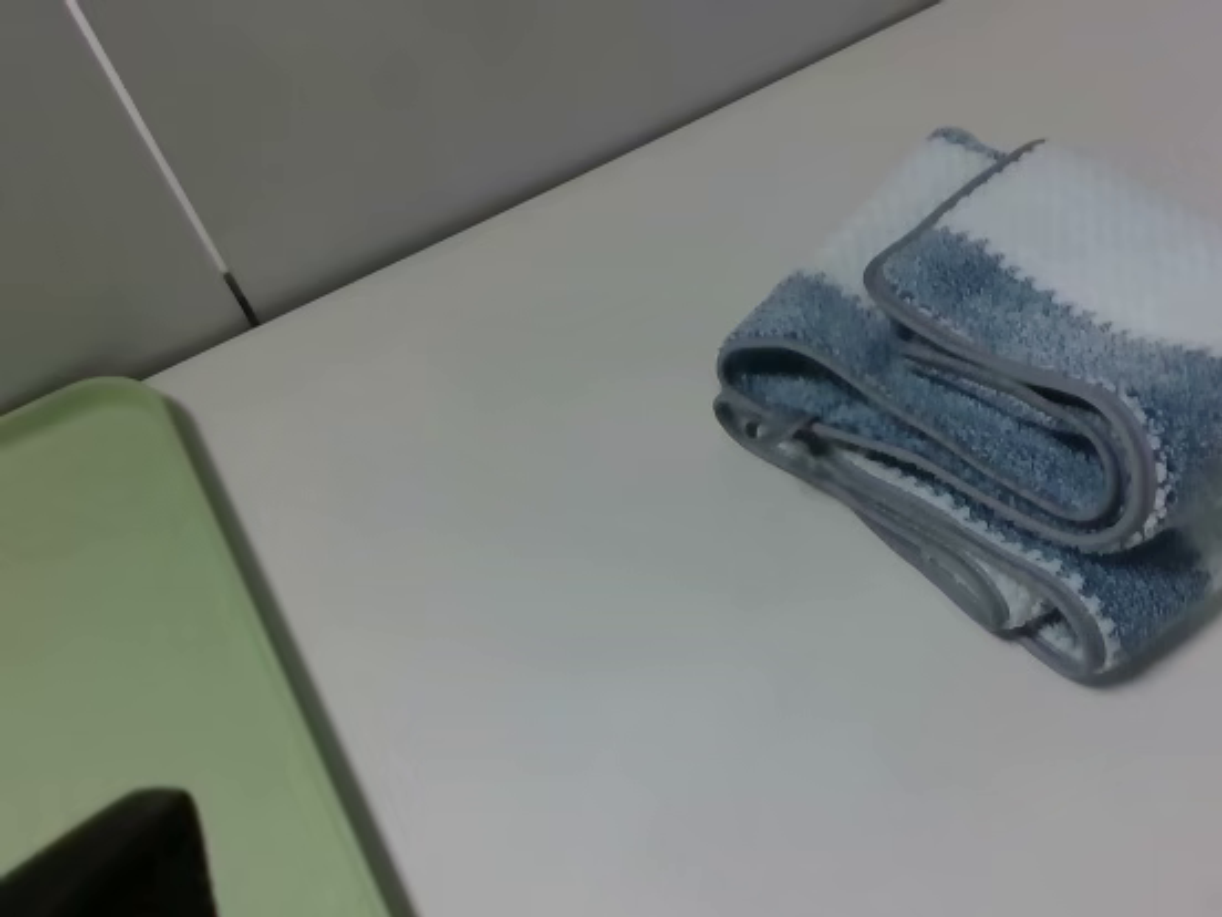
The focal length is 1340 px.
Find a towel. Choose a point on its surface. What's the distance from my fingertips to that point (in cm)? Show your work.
Where the fingertips would meet: at (759, 865), depth ≈ 12.4 cm
Towel: at (1079, 399), depth ≈ 43.8 cm
Forward = object depth − fingertip depth = 43.8 − 12.4 = 31.4 cm
Right of the fingertips ≈ 11.3 cm
Down from the fingertips ≈ -7.5 cm
Distance = √(forward² + right² + down²) = √(31.4² + 11.3² + (-7.5)²) = 34.2 cm
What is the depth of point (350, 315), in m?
0.595
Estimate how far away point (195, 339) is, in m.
0.590
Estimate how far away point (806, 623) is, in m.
0.490
